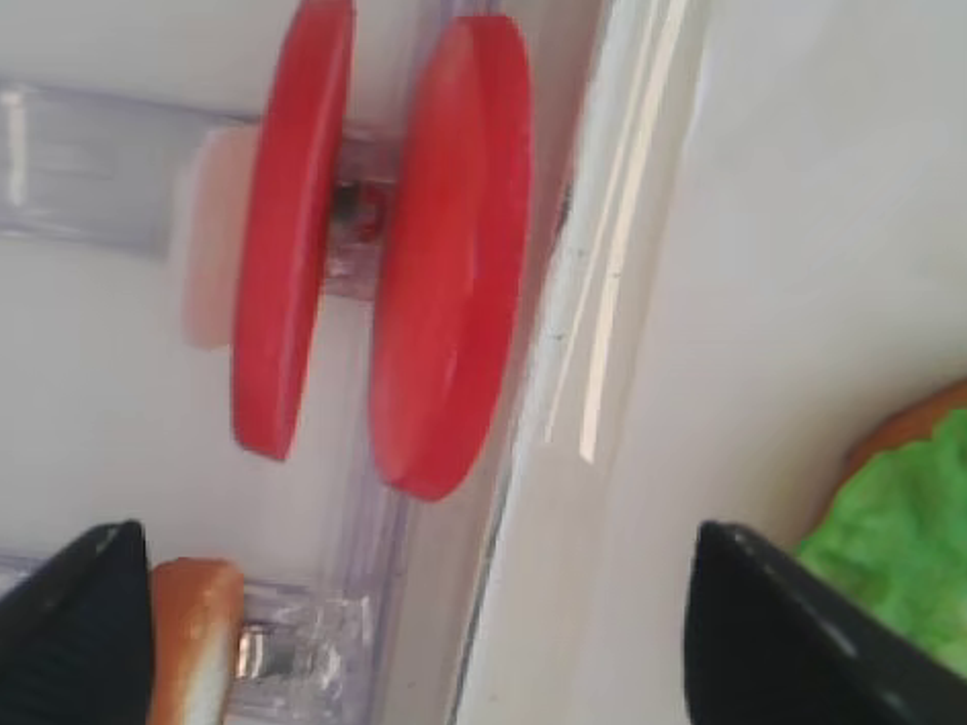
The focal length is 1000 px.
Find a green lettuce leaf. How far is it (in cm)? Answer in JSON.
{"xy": [943, 539], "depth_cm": 22.6}
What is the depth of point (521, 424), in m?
0.24
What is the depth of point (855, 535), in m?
0.22
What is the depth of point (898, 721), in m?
0.07
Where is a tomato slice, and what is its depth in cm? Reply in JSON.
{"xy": [455, 242], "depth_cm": 14.7}
